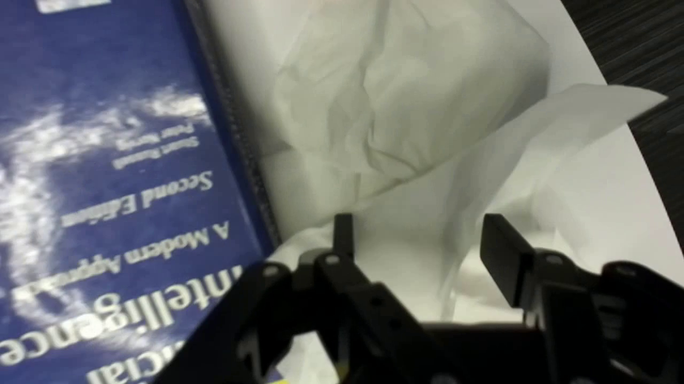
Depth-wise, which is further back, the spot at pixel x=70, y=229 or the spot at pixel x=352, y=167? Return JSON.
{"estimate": "spot at pixel x=352, y=167"}
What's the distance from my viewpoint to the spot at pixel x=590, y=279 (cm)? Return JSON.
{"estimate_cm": 12.2}
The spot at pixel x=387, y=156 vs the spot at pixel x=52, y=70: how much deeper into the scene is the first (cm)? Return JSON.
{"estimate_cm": 7.2}
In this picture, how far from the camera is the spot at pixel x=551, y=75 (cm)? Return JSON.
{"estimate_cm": 23.9}
